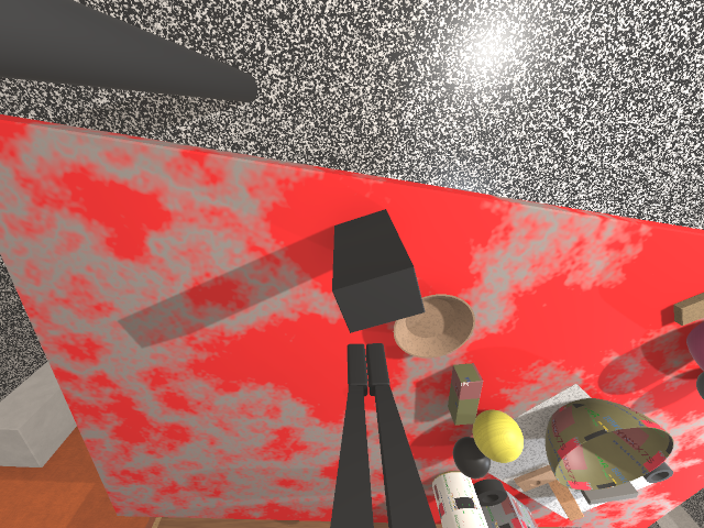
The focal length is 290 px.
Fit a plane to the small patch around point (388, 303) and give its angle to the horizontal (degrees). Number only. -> 0
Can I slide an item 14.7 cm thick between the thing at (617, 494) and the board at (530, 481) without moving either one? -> nope
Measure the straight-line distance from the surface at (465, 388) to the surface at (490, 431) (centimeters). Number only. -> 9.1
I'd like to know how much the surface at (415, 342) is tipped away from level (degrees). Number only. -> 47
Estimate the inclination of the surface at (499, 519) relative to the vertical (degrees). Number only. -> 0
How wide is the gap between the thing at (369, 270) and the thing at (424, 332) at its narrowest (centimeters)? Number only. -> 6.8
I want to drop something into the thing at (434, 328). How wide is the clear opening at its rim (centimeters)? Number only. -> 9.4
